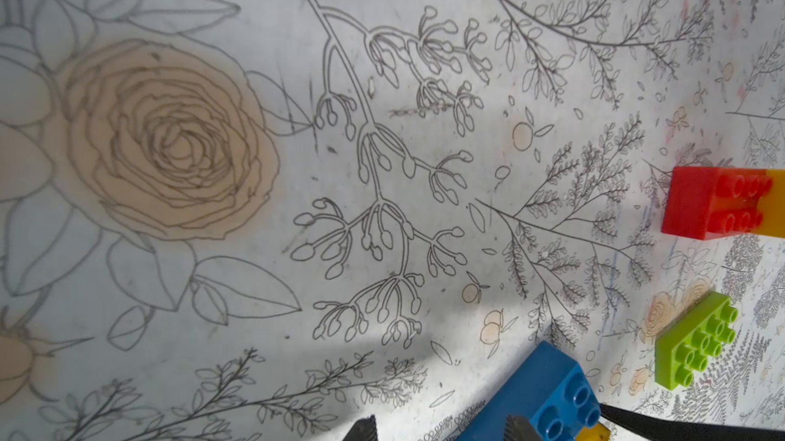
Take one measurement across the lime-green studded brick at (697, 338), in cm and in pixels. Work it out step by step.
Physical size ~ 6.6 cm
Endpoints: (655, 380), (731, 305)
Size in pixels = sqrt((731 - 655)**2 + (380 - 305)**2) = 107 px
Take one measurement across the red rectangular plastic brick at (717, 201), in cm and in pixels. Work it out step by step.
Physical size ~ 3.0 cm
Endpoints: (716, 237), (719, 167)
Size in pixels = sqrt((719 - 716)**2 + (237 - 167)**2) = 70 px
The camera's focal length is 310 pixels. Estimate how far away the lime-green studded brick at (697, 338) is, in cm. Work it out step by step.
Distance = focal length * physical size / size in pixels = 310 * 6.6 / 107 = 19.1 cm
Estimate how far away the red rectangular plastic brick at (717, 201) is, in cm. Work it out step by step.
Distance = focal length * physical size / size in pixels = 310 * 3.0 / 70 = 13.3 cm
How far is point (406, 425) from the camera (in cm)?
11.5
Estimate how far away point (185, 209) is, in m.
0.07
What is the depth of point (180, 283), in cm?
7.4
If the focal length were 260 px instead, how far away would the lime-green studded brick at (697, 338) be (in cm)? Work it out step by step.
Distance = focal length * physical size / size in pixels = 260 * 6.6 / 107 = 16.0 cm
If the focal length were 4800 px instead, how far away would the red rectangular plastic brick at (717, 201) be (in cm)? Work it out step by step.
Distance = focal length * physical size / size in pixels = 4800 * 3.0 / 70 = 205.7 cm
